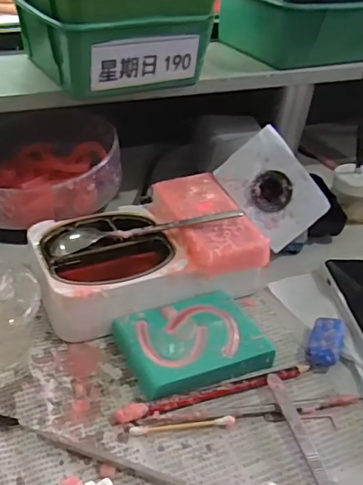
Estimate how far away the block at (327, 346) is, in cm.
38.4
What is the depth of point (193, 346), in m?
0.373
